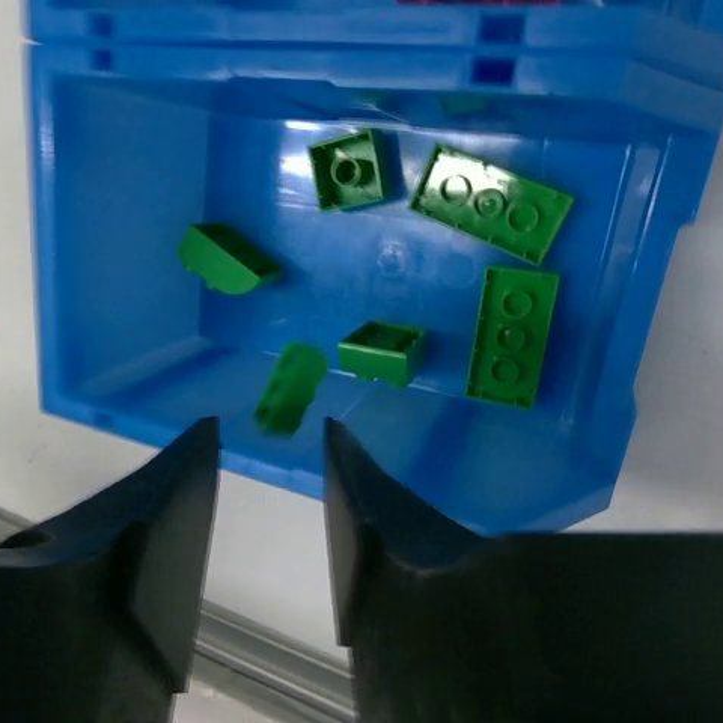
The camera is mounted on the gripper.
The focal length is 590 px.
Moving straight along its axis, the tool tip reaches the level of the tiny green brick @ (350, 172) after seventeen centimetres.
Right now, the green lego @ (467, 195) is seventeen centimetres from the gripper tips.
Depth-wise, along the approach, the blue bin @ (160, 139) lies in front of the fingers by eighteen centimetres.
With respect to the fingers, the tiny green brick @ (350, 172) is located on the right.
